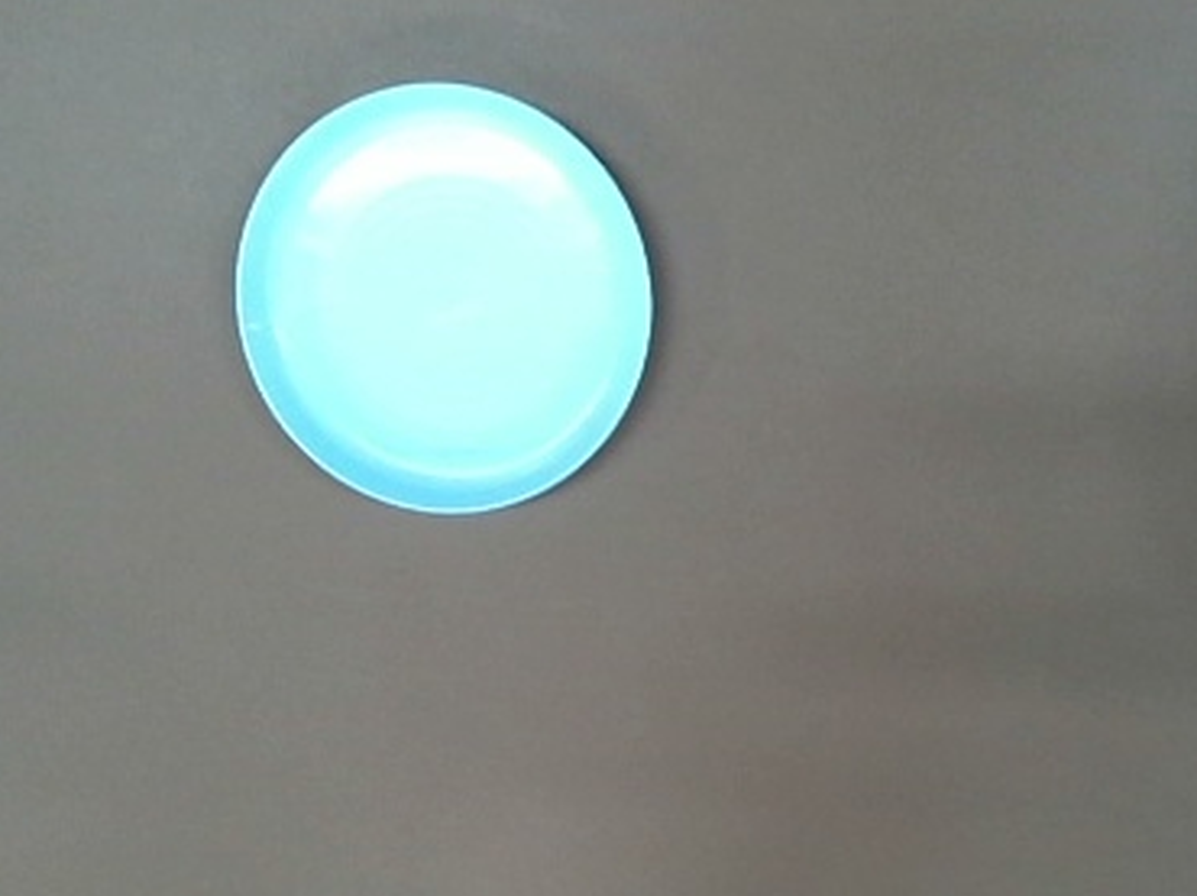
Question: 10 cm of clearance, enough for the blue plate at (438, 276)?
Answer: no

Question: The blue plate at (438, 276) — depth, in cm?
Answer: 55.7

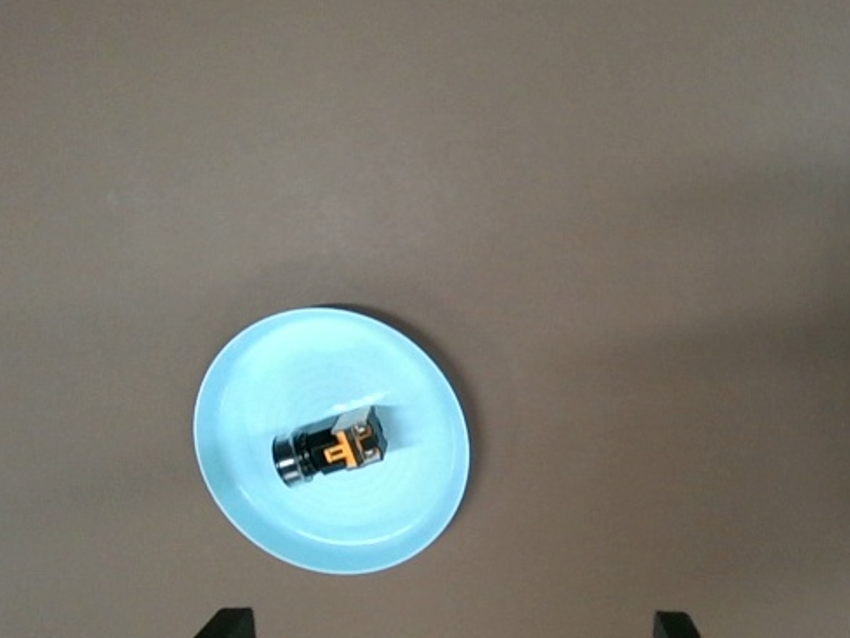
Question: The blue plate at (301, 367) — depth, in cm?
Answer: 43.9

